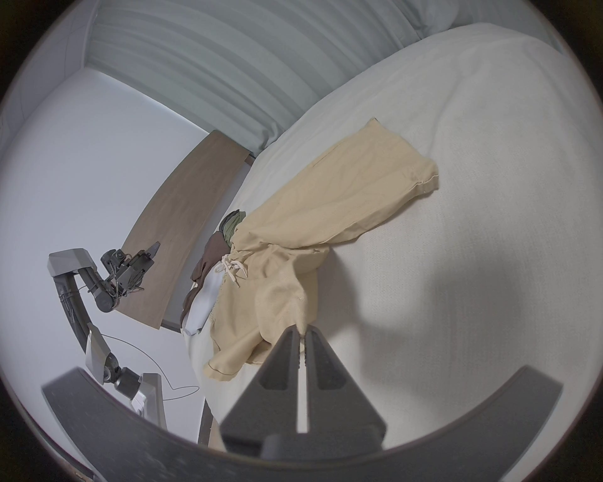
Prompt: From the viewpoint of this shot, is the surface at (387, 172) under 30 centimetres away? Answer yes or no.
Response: Yes.

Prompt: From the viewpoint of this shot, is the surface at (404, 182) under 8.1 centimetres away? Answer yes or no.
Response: No.

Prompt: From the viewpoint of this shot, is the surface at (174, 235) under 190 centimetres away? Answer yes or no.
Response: Yes.

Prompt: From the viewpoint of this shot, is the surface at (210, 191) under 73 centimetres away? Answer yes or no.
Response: No.

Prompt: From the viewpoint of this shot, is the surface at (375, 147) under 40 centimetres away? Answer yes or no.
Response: Yes.

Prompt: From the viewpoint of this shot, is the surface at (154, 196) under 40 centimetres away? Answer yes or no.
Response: No.

